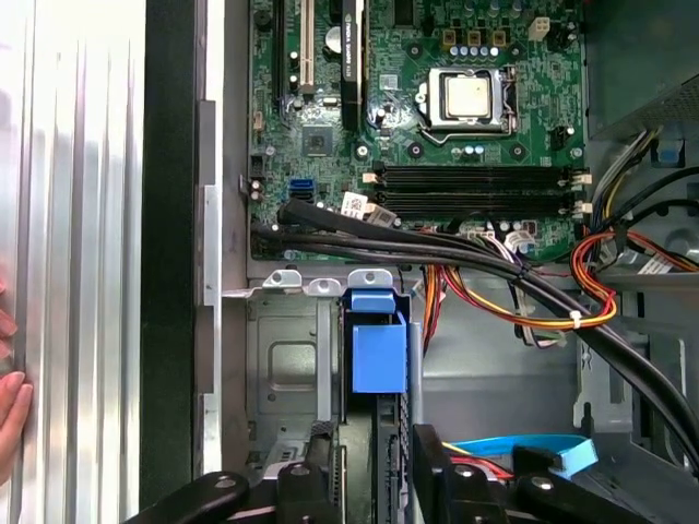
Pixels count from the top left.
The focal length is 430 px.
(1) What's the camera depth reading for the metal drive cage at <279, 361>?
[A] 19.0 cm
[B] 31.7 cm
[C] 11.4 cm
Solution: [B] 31.7 cm
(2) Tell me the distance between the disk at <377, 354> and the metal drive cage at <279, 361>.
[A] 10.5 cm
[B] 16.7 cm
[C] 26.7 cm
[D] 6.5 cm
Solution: [B] 16.7 cm
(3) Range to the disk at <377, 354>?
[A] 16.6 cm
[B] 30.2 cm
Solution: [A] 16.6 cm
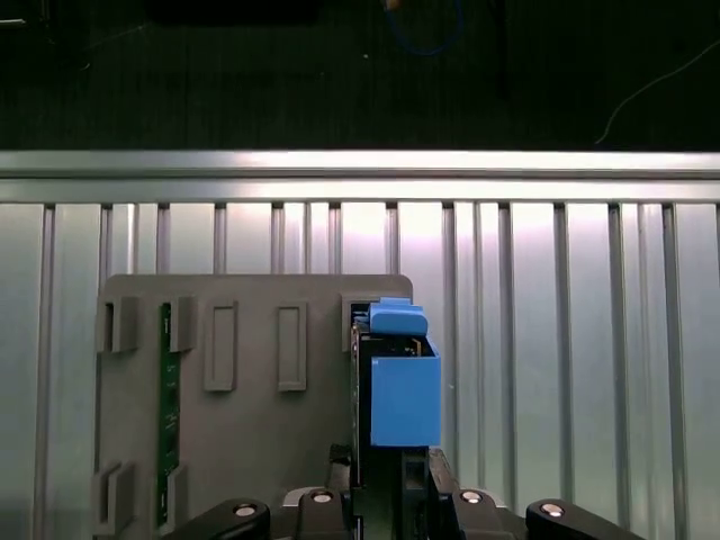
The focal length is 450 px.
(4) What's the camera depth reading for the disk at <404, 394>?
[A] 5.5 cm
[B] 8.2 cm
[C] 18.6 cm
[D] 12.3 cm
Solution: [D] 12.3 cm
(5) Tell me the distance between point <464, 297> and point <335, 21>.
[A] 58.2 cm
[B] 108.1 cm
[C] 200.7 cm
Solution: [B] 108.1 cm
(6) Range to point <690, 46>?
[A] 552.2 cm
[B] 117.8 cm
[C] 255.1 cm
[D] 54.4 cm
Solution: [B] 117.8 cm
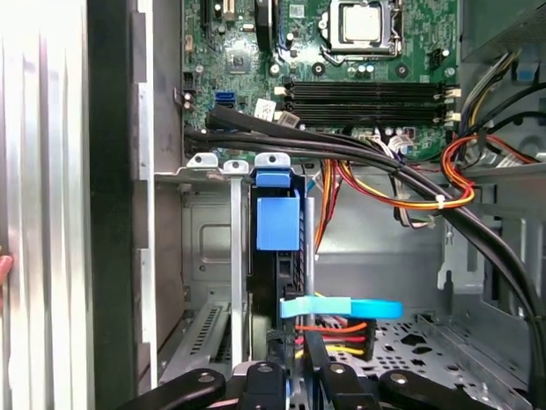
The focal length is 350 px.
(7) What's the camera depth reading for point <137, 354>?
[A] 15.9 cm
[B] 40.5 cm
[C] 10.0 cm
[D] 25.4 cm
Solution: [A] 15.9 cm
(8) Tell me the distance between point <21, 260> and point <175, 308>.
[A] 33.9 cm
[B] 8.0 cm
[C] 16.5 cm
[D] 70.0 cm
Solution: [C] 16.5 cm
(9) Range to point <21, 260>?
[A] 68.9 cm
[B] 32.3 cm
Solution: [B] 32.3 cm
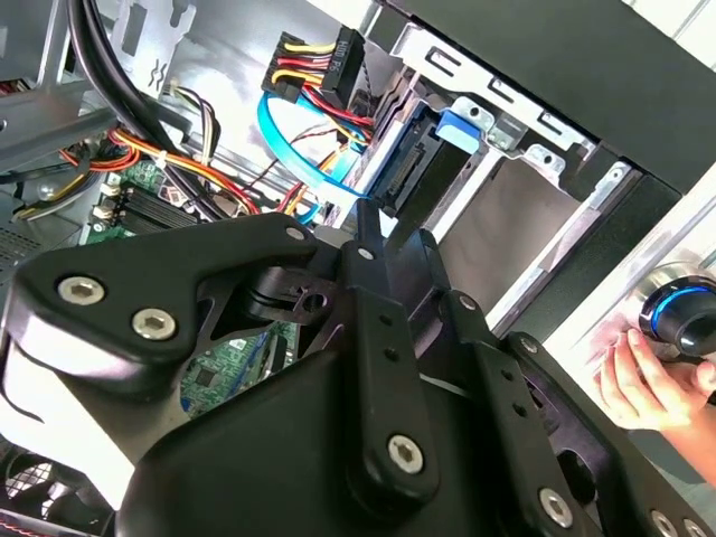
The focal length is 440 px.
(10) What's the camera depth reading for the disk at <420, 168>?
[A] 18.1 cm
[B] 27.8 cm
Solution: [A] 18.1 cm
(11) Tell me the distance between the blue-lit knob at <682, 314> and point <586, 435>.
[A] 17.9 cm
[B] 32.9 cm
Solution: [B] 32.9 cm
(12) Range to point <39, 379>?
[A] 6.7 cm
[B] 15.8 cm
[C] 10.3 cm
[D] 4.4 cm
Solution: [A] 6.7 cm
